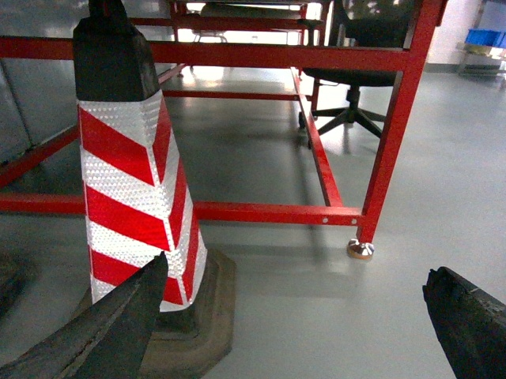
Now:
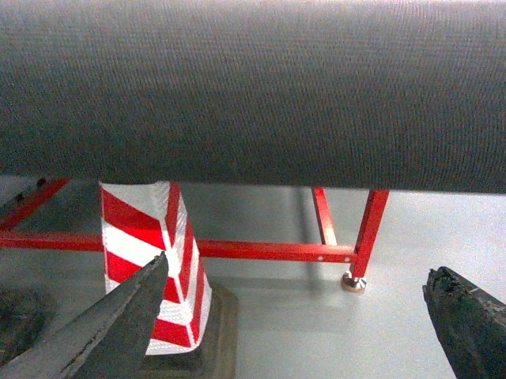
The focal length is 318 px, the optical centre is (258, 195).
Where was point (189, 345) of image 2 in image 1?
[181, 302]
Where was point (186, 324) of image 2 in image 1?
[178, 276]
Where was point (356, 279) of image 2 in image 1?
[363, 245]
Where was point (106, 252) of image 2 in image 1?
[85, 187]
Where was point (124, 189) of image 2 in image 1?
[105, 108]
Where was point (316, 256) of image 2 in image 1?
[321, 217]
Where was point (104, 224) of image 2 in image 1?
[83, 153]
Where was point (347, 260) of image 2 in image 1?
[354, 223]
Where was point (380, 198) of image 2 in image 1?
[392, 149]
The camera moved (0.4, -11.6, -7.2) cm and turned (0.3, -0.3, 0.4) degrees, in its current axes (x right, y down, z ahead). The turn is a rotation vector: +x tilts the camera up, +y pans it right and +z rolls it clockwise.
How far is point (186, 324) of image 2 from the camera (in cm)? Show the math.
Match in image 1: (178, 276)
Lens distortion: small
Without the rotation = (178, 276) rotated by (-0.3, 0.3, -0.4) degrees = (180, 278)
Disparity in y = 278 - 324 = -46 px
Pixels from centre = 278 - 195 = 83 px
Depth = (focal length · move down - pixels from centre · move ahead) / disparity = (318 · (-11.6) - 83 · (-7.2)) / (-46) = (-3688.8 - (-597.6)) / (-46) = -3091.2 / (-46) = 67.2 cm
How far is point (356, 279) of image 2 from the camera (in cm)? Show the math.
Match in image 1: (363, 245)
Lens distortion: small
Without the rotation = (363, 245) rotated by (-0.3, 0.3, -0.4) degrees = (365, 246)
Disparity in y = 246 - 279 = -33 px
Pixels from centre = 246 - 195 = 51 px
Depth = (focal length · move down - pixels from centre · move ahead) / disparity = (318 · (-11.6) - 51 · (-7.2)) / (-33) = (-3688.8 - (-367.2)) / (-33) = -3321.6 / (-33) = 100.7 cm
